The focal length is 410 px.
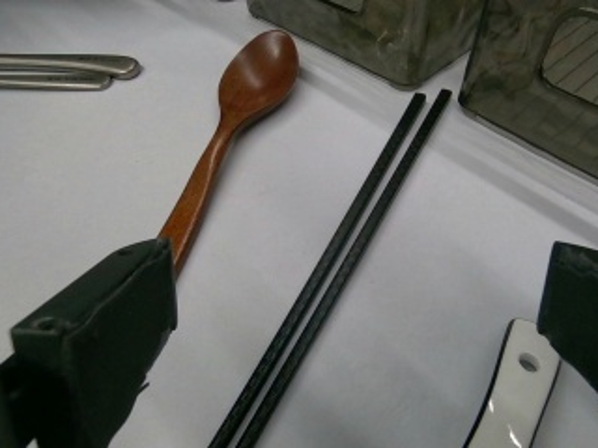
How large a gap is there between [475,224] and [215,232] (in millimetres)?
108

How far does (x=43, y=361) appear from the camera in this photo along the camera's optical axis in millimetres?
54

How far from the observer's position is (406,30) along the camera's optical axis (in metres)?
0.20

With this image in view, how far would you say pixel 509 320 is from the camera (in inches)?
5.44

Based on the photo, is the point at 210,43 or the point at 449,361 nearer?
the point at 449,361

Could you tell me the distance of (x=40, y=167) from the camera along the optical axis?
0.699 feet

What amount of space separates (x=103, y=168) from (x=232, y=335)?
0.386 feet

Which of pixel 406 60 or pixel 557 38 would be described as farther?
pixel 406 60

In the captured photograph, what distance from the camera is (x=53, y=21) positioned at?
318 mm

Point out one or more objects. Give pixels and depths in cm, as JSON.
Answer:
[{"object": "white ceramic spoon", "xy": [511, 396], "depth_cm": 11.4}]

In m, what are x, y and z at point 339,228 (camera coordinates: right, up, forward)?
(0.017, -0.002, 0.167)

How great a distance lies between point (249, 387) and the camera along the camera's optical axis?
0.13 meters

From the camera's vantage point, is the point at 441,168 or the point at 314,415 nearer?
the point at 314,415

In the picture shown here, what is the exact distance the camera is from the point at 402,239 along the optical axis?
0.534 feet

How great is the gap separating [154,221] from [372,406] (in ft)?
0.39

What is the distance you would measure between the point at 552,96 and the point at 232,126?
0.466ft

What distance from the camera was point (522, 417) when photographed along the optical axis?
0.362 feet

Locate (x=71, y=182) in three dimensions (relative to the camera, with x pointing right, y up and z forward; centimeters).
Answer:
(-11.1, 2.1, 20.3)
